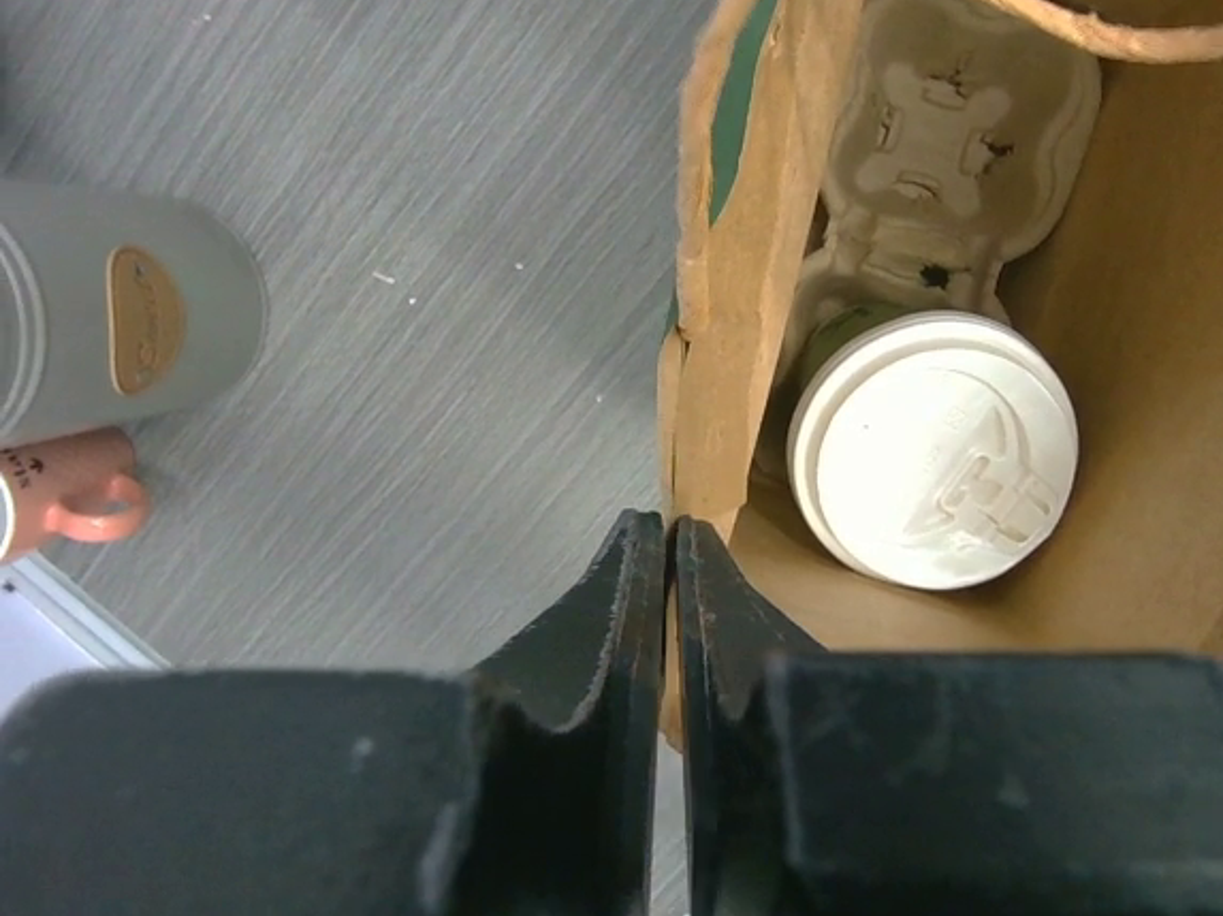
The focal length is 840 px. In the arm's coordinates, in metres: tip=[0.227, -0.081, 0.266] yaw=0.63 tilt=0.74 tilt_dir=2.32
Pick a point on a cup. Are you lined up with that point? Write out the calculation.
Cup: at (131, 293)
Spot straight below the gripper: (731, 389)
Offset right in the picture ~ -0.227 m
Offset up in the picture ~ 0.044 m
Picture right, in the arm's axes = (cos(yaw), sin(yaw)) = (cos(0.63), sin(0.63)) = (0.808, 0.589)
Picture up, in the arm's axes = (-sin(yaw), cos(yaw)) = (-0.589, 0.808)
Move = offset right * picture right + offset up * picture up = -0.227 * (0.808, 0.589) + 0.044 * (-0.589, 0.808) = (-0.209, -0.098) m
Target = tip + move = (0.227, -0.081) + (-0.209, -0.098) = (0.018, -0.179) m
Distance to move = sqrt((-0.209)**2 + (-0.098)**2) = 0.231 m
Lined up (within 0.02 m)? 0.231 >= 0.02, so no
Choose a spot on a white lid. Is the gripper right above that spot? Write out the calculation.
White lid: at (931, 440)
Spot straight below the gripper: (731, 389)
Offset right in the picture ~ 0.067 m
Offset up in the picture ~ -0.002 m
Picture right, in the arm's axes = (cos(yaw), sin(yaw)) = (cos(0.63), sin(0.63)) = (0.808, 0.589)
Picture up, in the arm's axes = (-sin(yaw), cos(yaw)) = (-0.589, 0.808)
Move = offset right * picture right + offset up * picture up = 0.067 * (0.808, 0.589) + (-0.002) * (-0.589, 0.808) = (0.055, 0.038) m
Target = tip + move = (0.227, -0.081) + (0.055, 0.038) = (0.282, -0.043) m
Distance to move = sqrt(0.055**2 + 0.038**2) = 0.067 m
Lined up (within 0.02 m)? 0.067 >= 0.02, so no
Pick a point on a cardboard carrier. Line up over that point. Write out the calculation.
Cardboard carrier: at (1192, 297)
Spot straight below the gripper: (731, 389)
Offset right in the picture ~ 0.134 m
Offset up in the picture ~ 0.042 m
Picture right, in the arm's axes = (cos(yaw), sin(yaw)) = (cos(0.63), sin(0.63)) = (0.808, 0.589)
Picture up, in the arm's axes = (-sin(yaw), cos(yaw)) = (-0.589, 0.808)
Move = offset right * picture right + offset up * picture up = 0.134 * (0.808, 0.589) + 0.042 * (-0.589, 0.808) = (0.084, 0.113) m
Target = tip + move = (0.227, -0.081) + (0.084, 0.113) = (0.311, 0.032) m
Distance to move = sqrt(0.084**2 + 0.113**2) = 0.141 m
Already lined up (within 0.02 m)? 0.141 >= 0.02, so no
